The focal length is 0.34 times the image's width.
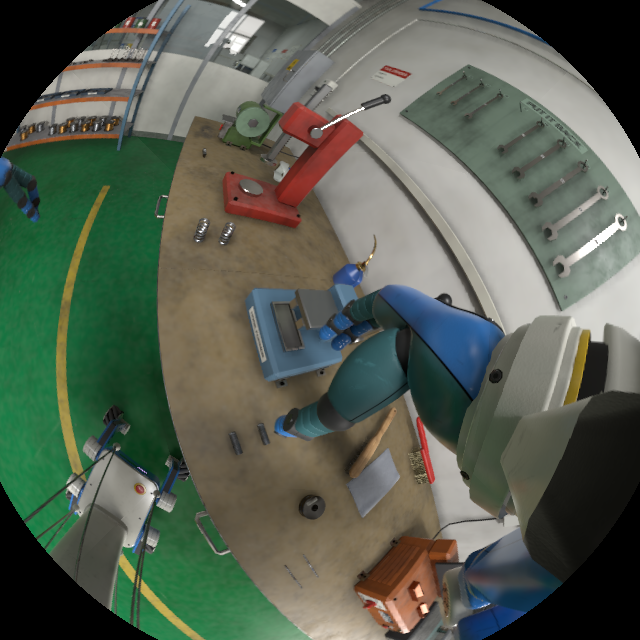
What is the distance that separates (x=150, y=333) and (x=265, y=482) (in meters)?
1.04

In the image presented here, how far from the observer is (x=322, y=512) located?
13.27 inches

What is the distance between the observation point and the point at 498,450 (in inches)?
1.14

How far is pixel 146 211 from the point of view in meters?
1.12

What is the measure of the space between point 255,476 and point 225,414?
13.5cm

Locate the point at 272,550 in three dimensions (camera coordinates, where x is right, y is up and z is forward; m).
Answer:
(-0.095, -0.459, 0.245)

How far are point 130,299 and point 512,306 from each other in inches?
67.28

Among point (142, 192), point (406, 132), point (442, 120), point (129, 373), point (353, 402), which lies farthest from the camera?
point (142, 192)

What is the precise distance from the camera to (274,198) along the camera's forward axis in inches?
26.32

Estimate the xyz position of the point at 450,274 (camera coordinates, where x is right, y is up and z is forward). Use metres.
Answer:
(0.422, 0.147, 0.601)

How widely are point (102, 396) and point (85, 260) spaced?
33.10 inches

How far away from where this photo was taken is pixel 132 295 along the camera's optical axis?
913 mm

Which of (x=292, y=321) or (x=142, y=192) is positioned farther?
(x=142, y=192)

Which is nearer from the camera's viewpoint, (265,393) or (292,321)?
(265,393)

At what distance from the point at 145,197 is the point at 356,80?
1763 mm

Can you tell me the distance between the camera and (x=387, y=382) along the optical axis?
0.08 meters

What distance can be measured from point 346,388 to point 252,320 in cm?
39.6

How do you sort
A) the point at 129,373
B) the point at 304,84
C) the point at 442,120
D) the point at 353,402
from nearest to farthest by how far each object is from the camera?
the point at 353,402 < the point at 442,120 < the point at 129,373 < the point at 304,84

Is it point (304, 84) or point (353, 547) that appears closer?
point (353, 547)

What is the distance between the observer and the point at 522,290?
0.43 meters

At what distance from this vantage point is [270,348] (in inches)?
16.20

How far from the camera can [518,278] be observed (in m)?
0.44

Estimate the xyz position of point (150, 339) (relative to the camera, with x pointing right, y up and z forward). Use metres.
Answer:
(-0.914, -0.105, 0.913)
